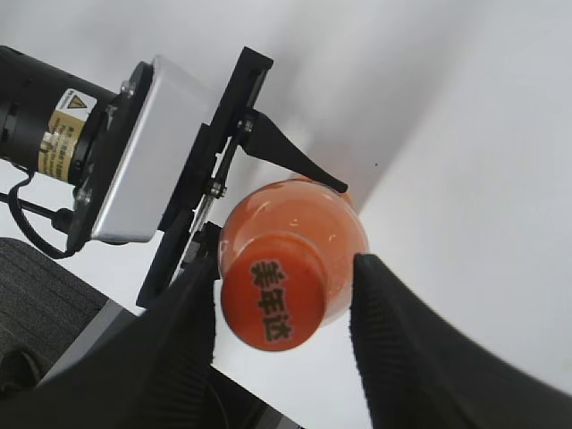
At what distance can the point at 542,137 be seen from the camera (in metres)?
0.32

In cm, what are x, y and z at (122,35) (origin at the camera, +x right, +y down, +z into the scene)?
(-13.6, -13.4, 36.5)

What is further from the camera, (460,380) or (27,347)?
(27,347)

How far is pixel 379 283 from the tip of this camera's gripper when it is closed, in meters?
0.03

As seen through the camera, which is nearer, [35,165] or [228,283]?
[228,283]

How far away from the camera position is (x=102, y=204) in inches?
6.82

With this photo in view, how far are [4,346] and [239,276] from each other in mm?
1343

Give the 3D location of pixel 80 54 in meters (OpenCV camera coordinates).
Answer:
(-0.174, -0.121, 0.372)

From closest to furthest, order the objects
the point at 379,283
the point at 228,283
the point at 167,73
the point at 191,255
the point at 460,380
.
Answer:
the point at 460,380, the point at 379,283, the point at 228,283, the point at 167,73, the point at 191,255

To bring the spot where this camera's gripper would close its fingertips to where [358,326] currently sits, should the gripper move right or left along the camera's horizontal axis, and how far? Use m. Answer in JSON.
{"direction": "right", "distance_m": 0.019}

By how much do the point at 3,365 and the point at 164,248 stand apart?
3.844ft

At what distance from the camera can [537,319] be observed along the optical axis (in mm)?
336

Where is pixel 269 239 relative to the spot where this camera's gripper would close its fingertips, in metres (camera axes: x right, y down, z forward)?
(-0.004, -0.013, 0.007)

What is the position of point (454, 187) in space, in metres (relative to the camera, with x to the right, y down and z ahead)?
(0.127, -0.008, 0.335)

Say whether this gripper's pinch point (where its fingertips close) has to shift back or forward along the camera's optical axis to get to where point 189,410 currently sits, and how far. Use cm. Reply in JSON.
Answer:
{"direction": "back", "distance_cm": 2.6}

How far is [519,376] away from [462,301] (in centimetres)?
29.8

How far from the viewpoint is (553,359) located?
33.7cm

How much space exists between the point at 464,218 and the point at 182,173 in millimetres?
220

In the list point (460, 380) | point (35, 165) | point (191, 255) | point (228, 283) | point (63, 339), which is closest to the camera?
point (460, 380)

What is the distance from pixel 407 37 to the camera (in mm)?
330

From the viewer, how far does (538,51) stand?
31.7 centimetres

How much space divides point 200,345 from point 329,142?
26.2cm

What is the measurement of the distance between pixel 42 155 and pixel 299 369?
0.26 m

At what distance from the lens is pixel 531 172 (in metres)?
0.33

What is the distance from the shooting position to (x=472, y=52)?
32.4 centimetres

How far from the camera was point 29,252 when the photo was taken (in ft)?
3.75
